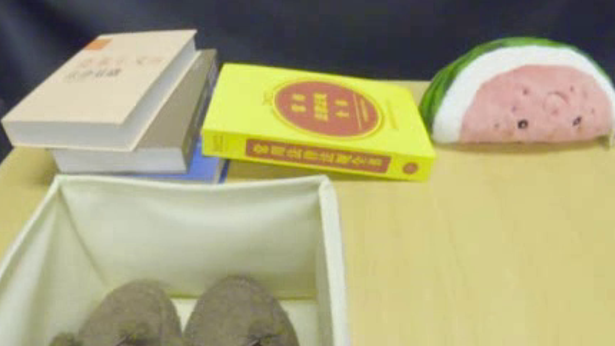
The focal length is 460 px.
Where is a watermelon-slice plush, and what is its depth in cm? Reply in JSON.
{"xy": [522, 93], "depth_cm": 48.1}
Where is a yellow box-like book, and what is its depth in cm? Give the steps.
Pixel: (293, 117)
Edges: (208, 108), (428, 134)
Span in the image = √((428 - 208)² + (134 - 108)²) = 222 px
Physical span ≈ 25.9 cm
Depth = focal length · physical span / span in the image = 460 · 25.9 / 222 = 53.7 cm
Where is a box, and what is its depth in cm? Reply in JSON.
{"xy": [116, 229], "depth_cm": 31.3}
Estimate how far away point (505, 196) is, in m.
0.454
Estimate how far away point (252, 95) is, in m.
0.555
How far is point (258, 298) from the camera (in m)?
0.312
